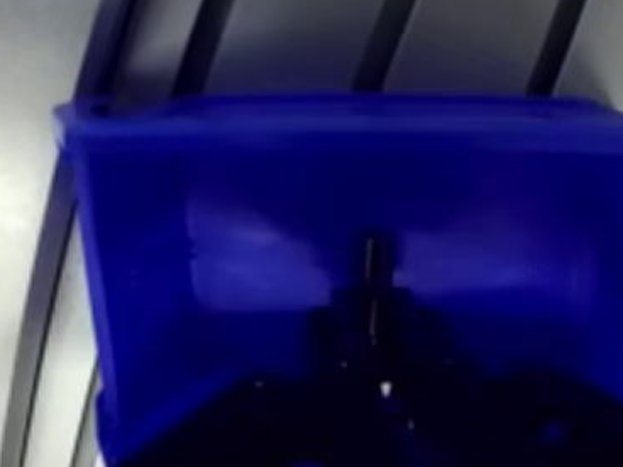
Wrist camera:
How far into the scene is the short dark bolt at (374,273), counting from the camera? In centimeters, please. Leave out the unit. 17.4
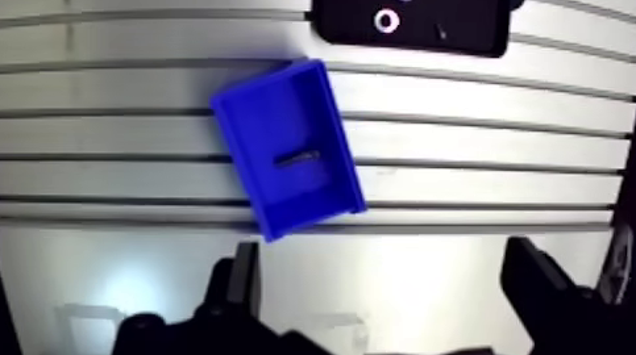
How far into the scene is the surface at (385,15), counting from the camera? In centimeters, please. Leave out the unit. 48.1
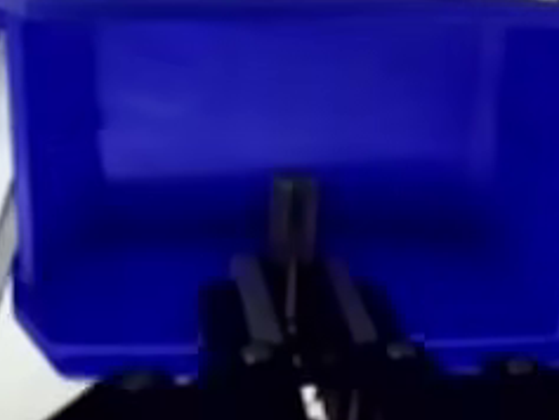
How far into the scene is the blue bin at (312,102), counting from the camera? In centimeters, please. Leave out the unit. 29.7
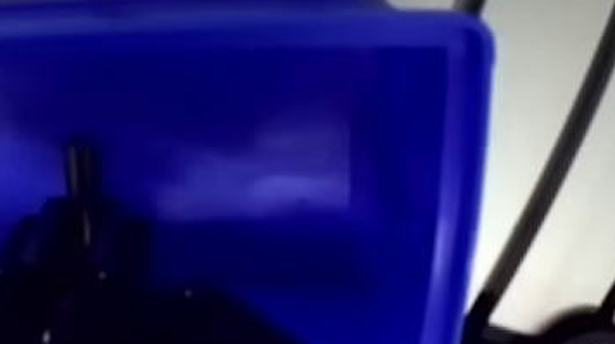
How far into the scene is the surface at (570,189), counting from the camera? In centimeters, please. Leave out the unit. 20.8
